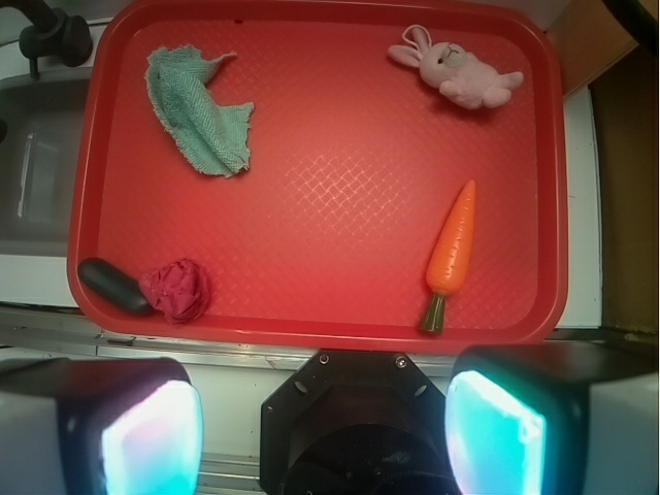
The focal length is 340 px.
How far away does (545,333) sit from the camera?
0.267m

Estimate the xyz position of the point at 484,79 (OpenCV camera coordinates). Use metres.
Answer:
(0.138, -0.140, 0.265)

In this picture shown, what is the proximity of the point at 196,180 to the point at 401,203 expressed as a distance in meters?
0.179

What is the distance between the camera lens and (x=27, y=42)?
0.285m

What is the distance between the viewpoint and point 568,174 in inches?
11.62

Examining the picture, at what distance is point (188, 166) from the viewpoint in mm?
297

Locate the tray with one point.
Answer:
(310,330)

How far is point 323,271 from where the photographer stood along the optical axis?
28.7 centimetres

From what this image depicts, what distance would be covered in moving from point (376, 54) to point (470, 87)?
0.090 meters

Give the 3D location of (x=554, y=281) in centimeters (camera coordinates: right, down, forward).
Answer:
(19.8, 2.3, 26.9)

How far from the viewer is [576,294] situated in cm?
28.9

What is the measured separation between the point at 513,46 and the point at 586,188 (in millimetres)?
148

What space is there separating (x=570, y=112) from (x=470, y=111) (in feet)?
0.337

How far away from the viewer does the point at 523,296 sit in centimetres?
28.2

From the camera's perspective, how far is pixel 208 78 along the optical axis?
0.975 ft
